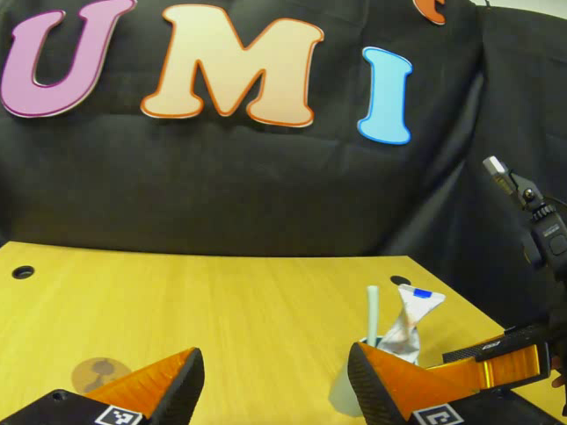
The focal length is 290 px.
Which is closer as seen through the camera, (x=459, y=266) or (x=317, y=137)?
(x=317, y=137)

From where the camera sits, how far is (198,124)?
1.703 feet

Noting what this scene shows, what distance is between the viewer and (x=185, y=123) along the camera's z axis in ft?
1.667

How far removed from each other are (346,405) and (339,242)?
0.525 m

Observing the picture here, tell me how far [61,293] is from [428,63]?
1.106 metres

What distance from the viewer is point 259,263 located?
0.628 meters

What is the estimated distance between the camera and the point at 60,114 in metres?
0.394

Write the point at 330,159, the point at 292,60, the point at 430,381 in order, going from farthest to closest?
the point at 330,159
the point at 292,60
the point at 430,381

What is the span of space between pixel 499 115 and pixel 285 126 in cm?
71.5

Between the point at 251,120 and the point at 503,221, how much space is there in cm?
78.1

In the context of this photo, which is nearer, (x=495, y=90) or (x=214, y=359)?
(x=214, y=359)

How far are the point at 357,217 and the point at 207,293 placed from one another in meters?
0.454

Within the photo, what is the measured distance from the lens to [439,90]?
69.0cm

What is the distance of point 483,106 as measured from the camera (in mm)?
714

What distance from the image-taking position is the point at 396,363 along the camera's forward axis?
0.108 meters

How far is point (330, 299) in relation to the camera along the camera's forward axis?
0.521m

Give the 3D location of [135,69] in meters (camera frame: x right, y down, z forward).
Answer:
(-0.283, -0.322, 0.428)

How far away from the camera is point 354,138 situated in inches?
25.72

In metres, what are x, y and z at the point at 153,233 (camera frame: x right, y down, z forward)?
(-0.280, 0.047, 0.559)

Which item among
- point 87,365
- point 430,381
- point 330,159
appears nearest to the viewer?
point 430,381

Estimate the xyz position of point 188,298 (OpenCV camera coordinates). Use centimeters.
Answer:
(-16.4, 16.7, 44.6)

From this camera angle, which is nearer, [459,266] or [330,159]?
[330,159]

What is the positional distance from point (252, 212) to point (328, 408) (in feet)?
1.543
